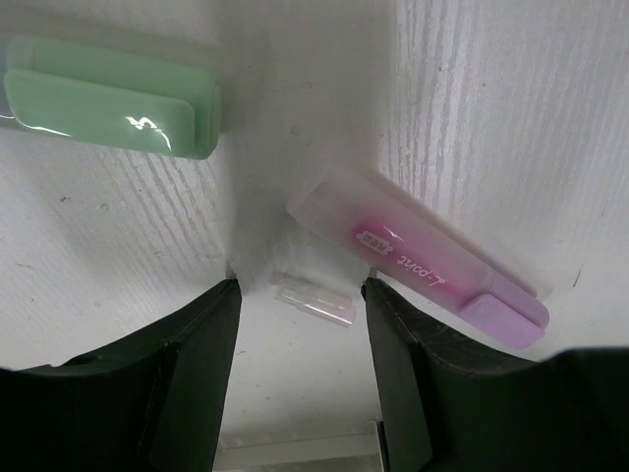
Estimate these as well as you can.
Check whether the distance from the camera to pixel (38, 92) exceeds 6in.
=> No.
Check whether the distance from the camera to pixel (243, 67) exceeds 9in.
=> No.
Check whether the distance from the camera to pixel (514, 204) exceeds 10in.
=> No.
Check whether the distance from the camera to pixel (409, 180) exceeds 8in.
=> No.
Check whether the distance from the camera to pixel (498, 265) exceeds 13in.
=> No.
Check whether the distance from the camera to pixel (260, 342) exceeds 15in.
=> No.
